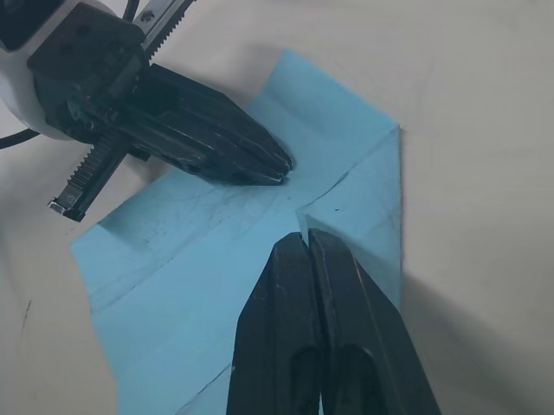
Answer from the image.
1. Which sits further from the lens, the spot at pixel (304, 319) or the spot at pixel (147, 68)?
The spot at pixel (147, 68)
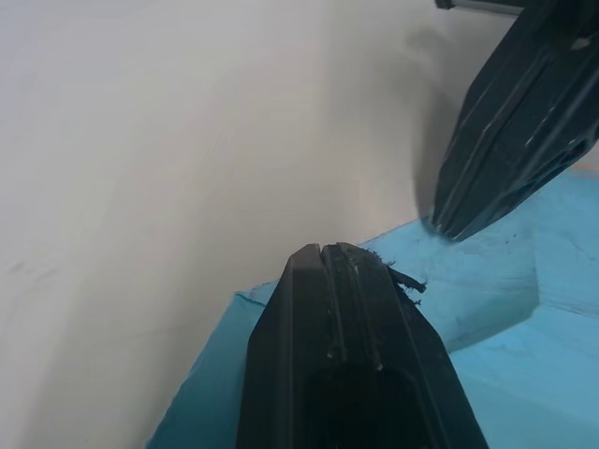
2. Which sits further from the lens, the spot at pixel (156, 334) or the spot at pixel (259, 340)?
The spot at pixel (156, 334)
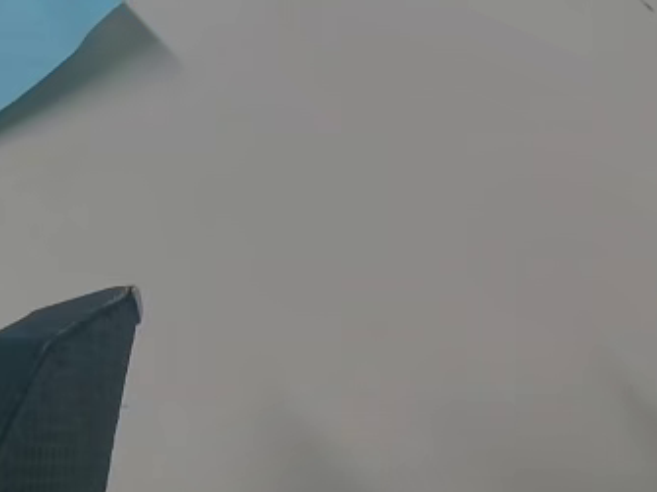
3. Which sits further from the lens, the spot at pixel (101, 32) or the spot at pixel (79, 402)?
The spot at pixel (101, 32)
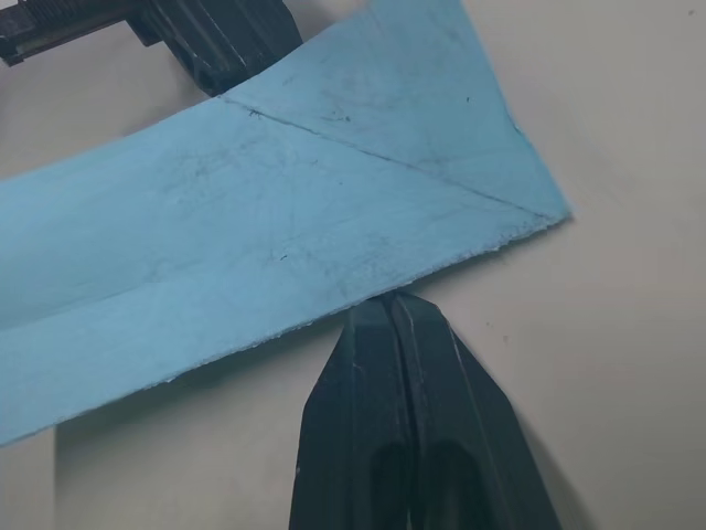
4. Which sits further from the lens, the spot at pixel (455, 66) or the spot at pixel (425, 316)?
The spot at pixel (455, 66)
